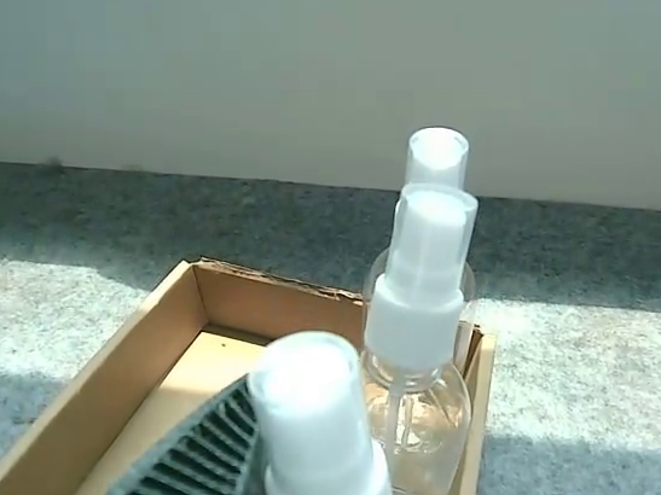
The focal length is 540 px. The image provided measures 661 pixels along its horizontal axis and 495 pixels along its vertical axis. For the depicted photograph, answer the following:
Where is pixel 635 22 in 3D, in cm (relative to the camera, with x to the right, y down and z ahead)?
(17.7, -13.1, 31.5)

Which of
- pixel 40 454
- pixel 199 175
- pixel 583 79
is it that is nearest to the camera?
pixel 40 454

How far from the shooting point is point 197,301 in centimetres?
27.8

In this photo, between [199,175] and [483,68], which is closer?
[483,68]

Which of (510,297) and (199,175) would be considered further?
(199,175)

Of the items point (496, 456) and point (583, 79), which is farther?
point (583, 79)

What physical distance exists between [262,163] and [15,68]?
0.177 m

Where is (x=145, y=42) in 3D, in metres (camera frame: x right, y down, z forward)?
(-0.119, -0.132, 0.362)

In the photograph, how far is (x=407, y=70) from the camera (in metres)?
0.350

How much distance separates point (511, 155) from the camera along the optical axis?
376mm

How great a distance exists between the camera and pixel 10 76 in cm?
38.9

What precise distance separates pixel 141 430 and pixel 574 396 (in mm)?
200

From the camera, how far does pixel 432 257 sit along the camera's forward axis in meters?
0.121

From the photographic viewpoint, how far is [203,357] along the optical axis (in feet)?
0.892

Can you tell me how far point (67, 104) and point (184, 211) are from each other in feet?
0.380

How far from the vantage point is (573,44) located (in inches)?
12.89

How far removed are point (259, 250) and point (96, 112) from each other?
0.164m

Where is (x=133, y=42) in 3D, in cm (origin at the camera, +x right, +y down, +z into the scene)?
(-12.7, -13.2, 36.3)

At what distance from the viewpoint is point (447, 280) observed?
0.123m

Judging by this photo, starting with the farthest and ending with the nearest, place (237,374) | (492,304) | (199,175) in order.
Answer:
(199,175) > (492,304) > (237,374)

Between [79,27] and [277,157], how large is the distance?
14.9cm

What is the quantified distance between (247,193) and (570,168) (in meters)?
0.230

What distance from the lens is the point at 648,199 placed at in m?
0.384
